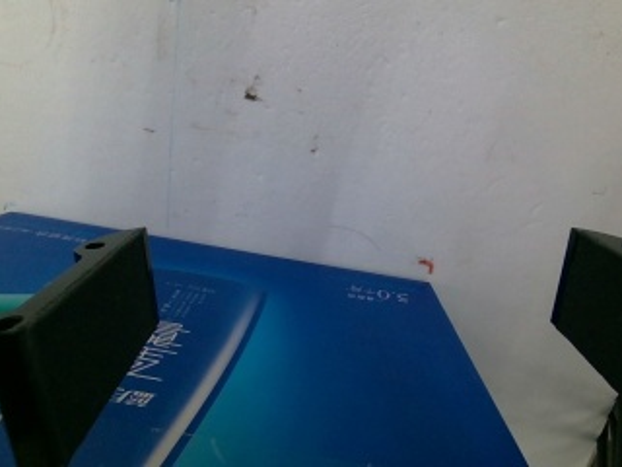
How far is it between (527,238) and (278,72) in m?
0.166

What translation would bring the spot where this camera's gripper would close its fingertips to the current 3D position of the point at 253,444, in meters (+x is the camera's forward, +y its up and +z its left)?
(0.001, -0.050, 0.027)

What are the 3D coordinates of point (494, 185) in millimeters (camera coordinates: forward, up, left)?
(231, 26, -101)

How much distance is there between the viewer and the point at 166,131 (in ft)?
0.738

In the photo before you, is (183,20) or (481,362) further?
(481,362)

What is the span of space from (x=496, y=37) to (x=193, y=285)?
7.49 inches

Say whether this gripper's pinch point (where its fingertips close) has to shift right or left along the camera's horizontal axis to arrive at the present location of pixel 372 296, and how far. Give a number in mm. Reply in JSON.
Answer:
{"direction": "right", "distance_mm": 20}

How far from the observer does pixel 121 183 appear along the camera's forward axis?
234mm

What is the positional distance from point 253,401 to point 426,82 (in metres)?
0.173

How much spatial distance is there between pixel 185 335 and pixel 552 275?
0.691 feet

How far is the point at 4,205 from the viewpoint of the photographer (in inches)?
9.40

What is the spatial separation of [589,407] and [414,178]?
0.199 m

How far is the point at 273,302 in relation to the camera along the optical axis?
0.190 meters

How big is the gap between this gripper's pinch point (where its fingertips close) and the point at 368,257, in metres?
0.133

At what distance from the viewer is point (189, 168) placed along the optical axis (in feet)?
0.757

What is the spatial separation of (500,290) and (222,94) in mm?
194

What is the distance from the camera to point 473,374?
163mm

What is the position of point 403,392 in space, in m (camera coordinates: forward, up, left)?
(0.146, -0.055, -0.032)

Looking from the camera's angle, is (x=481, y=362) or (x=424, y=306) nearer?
(x=424, y=306)

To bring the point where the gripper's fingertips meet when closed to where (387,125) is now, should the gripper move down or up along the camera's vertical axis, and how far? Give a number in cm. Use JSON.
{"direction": "up", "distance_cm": 6.4}

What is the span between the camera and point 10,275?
0.175 m

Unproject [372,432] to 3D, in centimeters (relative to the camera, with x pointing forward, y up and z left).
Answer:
(12.5, -6.0, -1.8)

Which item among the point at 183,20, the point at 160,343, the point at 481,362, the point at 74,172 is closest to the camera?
the point at 160,343

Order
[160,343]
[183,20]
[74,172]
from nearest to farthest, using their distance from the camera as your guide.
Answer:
[160,343] → [183,20] → [74,172]

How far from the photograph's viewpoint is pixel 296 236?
0.241m

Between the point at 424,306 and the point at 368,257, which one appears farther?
the point at 368,257

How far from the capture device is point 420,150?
0.740 ft
